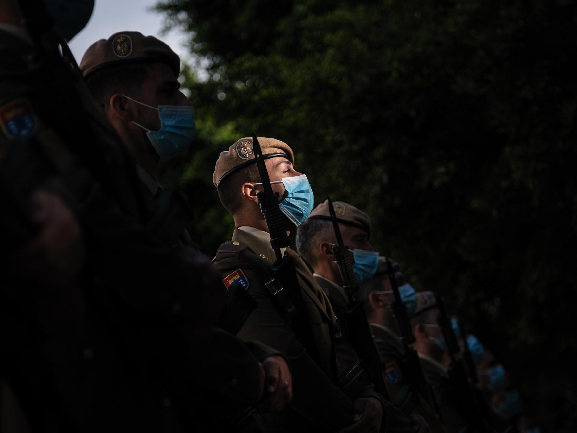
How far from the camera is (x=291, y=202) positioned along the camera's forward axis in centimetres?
358

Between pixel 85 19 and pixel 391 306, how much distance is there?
157 inches

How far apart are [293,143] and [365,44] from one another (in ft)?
6.89

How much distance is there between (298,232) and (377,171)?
16.4 ft

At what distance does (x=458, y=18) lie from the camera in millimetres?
8851

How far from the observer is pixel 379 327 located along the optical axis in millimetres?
5669

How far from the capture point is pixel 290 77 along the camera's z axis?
451 inches

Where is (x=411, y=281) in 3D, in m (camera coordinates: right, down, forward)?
(1.86, 0.98, 10.23)

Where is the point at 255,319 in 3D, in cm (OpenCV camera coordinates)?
(-14, 44, 289)

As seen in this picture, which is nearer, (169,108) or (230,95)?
(169,108)

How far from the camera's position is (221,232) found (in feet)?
42.5

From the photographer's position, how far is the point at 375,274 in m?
5.70

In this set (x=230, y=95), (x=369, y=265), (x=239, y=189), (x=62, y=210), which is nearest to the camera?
(x=62, y=210)

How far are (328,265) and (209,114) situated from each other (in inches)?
394

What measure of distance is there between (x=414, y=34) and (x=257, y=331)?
7.69 metres

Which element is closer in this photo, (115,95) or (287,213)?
(115,95)

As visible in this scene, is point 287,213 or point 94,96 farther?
point 287,213

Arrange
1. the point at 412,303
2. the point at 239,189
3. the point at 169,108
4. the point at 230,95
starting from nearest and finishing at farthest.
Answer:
the point at 169,108
the point at 239,189
the point at 412,303
the point at 230,95

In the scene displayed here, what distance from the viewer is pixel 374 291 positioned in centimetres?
590

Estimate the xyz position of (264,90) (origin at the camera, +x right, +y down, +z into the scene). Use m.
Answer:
(-0.43, -2.23, 12.09)

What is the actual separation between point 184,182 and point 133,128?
1185 cm

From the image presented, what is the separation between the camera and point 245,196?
11.6 ft

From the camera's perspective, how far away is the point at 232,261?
307 cm
